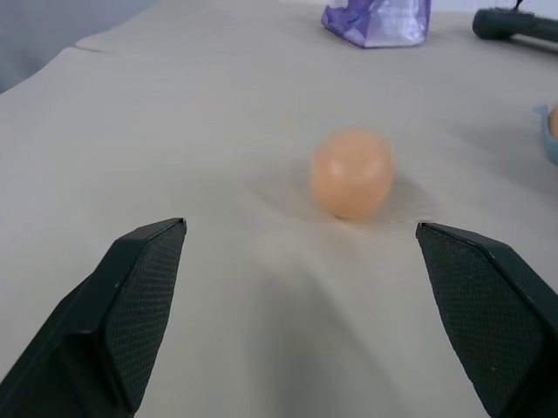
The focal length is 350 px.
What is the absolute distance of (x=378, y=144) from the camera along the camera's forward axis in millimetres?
174

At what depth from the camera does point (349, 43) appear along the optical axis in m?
0.473

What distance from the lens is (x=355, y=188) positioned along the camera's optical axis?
0.170 meters

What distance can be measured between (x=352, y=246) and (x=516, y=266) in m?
0.094

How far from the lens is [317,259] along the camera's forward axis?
156 millimetres

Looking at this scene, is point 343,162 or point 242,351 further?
point 343,162

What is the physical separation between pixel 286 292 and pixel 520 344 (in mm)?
90

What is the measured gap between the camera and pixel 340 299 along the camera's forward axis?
139mm

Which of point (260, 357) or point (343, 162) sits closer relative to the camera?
point (260, 357)

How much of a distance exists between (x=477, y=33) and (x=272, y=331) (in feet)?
1.931

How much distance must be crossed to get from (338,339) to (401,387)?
0.084 ft

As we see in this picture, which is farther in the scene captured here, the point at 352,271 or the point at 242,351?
the point at 352,271

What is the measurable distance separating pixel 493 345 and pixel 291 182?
14.4 cm

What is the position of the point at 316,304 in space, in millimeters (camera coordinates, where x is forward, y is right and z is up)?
(137, 15, -38)

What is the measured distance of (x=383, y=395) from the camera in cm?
10.9

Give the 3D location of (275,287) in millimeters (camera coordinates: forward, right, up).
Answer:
(143, -2, -32)

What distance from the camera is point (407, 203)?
0.618 feet

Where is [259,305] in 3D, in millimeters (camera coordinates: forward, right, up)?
(135, -8, -38)

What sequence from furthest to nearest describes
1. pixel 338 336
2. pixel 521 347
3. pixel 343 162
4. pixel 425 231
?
pixel 343 162 > pixel 338 336 > pixel 425 231 > pixel 521 347

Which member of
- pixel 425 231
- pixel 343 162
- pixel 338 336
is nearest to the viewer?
pixel 425 231

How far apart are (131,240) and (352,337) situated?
0.288ft

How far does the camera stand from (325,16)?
1.772ft

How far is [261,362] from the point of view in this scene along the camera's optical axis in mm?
116
